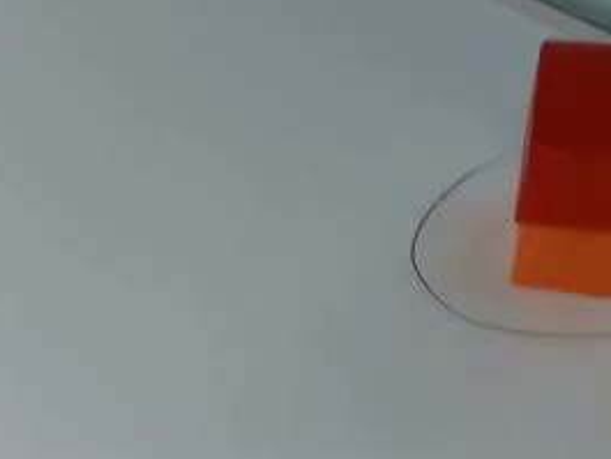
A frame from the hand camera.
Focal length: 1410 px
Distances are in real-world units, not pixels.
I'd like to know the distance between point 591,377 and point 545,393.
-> 0.8 inches
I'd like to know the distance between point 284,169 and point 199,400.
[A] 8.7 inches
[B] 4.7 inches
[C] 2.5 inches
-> [B]
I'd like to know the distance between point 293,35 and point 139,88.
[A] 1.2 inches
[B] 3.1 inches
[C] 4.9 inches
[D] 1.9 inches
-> [B]
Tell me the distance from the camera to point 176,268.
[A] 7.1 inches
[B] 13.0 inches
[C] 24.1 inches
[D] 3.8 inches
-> [C]
